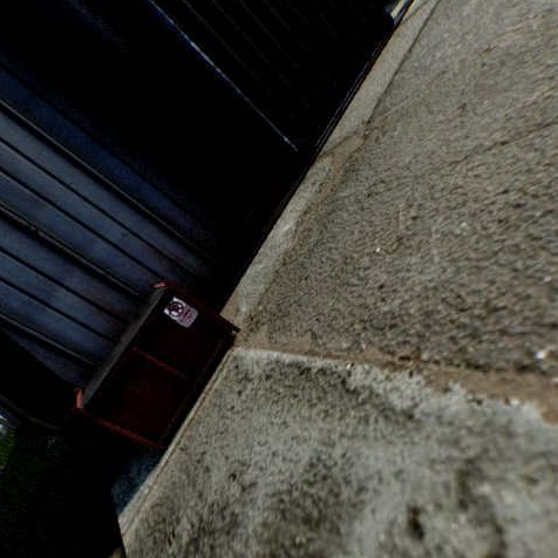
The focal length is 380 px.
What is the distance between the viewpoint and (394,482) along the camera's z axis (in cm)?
202

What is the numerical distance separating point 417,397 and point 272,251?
4.45 m

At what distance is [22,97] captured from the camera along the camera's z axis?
592 cm

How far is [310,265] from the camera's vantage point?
4.86 metres

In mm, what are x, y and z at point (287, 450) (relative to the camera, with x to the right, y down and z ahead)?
(75, 1396, 2912)

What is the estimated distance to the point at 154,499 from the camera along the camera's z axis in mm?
4176

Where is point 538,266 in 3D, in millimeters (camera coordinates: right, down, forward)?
(1556, -65, 2213)

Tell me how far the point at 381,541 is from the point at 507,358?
1201 millimetres

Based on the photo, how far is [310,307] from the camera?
4139 mm

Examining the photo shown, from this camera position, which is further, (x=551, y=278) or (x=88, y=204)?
(x=88, y=204)

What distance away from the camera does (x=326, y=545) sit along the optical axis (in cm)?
210

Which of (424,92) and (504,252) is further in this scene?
(424,92)

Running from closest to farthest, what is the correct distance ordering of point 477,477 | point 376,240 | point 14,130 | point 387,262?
point 477,477 < point 387,262 < point 376,240 < point 14,130

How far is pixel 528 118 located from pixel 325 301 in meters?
2.36

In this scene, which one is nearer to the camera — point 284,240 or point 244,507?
point 244,507

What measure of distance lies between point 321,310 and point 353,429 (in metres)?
1.56

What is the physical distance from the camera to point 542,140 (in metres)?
2.91

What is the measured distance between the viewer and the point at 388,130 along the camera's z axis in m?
5.66

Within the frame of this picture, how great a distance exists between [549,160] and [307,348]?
244cm

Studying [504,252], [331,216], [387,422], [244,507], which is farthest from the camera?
[331,216]

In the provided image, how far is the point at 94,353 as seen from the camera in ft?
19.5

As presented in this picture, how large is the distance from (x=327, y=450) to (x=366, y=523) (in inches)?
24.4

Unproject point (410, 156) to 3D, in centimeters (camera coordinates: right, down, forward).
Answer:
(156, -142, 453)
